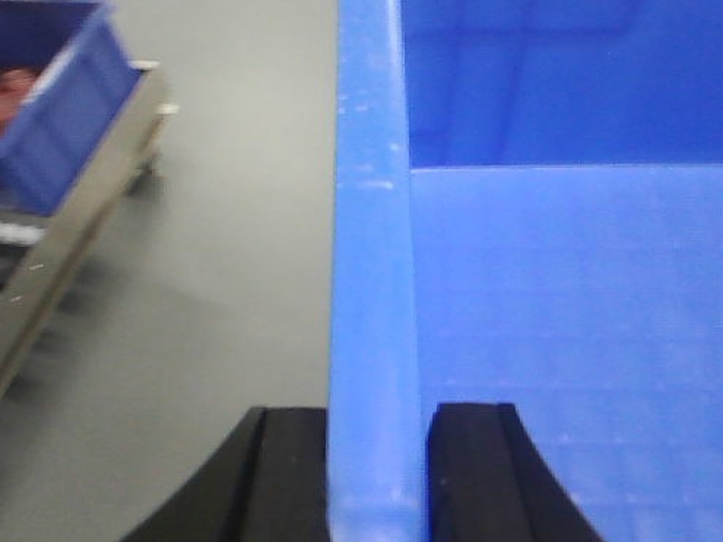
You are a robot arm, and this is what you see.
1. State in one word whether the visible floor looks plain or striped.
Plain
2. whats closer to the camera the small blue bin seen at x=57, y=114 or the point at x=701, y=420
The point at x=701, y=420.
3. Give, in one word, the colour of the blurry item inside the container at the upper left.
Red
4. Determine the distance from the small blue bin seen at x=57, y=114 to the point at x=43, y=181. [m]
0.105 metres.
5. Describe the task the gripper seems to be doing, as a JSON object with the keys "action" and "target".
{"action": "grasp", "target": "rim of the blue bin"}
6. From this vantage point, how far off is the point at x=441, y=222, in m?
0.330 metres.
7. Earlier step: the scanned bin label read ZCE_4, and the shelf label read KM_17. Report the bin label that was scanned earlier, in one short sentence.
The scanned bin label was ZCE_4.
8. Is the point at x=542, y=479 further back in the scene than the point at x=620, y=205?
No.
